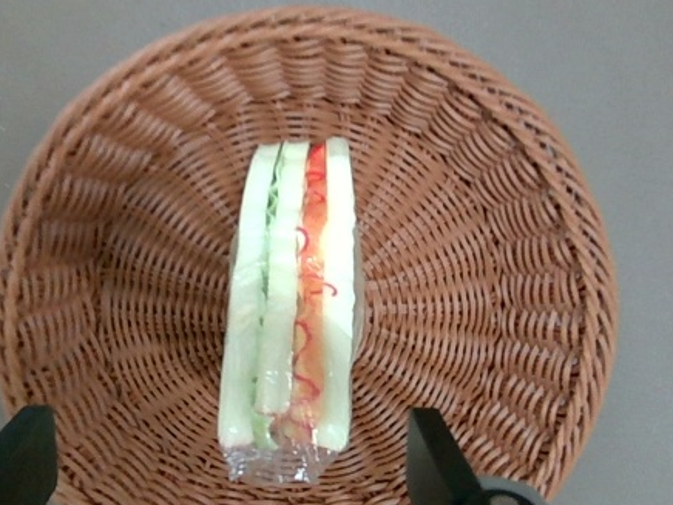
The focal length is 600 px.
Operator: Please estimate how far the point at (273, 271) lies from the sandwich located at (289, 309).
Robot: It's about 1.9 centimetres.
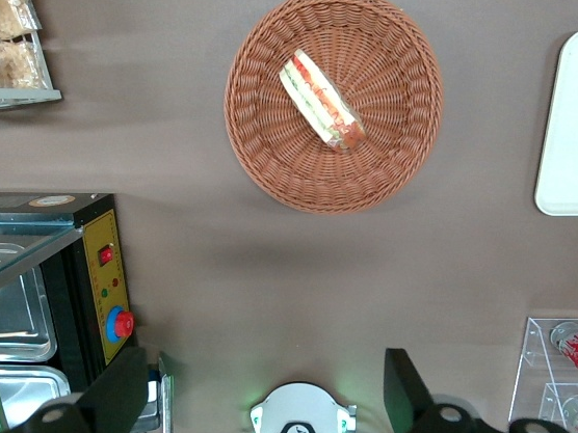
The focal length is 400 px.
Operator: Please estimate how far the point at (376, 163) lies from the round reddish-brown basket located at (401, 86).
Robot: It's about 11.3 centimetres.
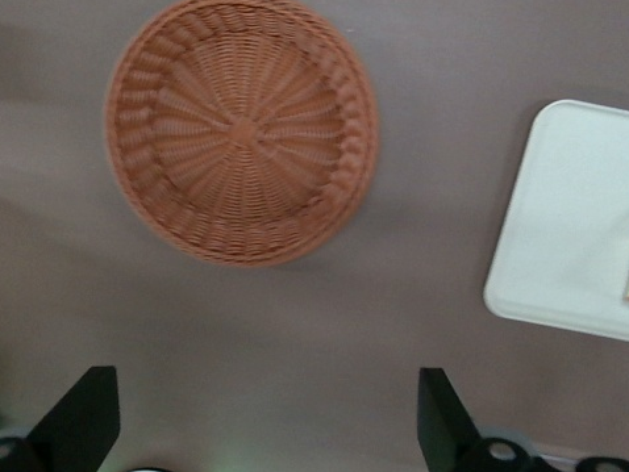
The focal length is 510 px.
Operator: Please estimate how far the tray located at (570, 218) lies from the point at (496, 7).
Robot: It's about 25.7 centimetres.
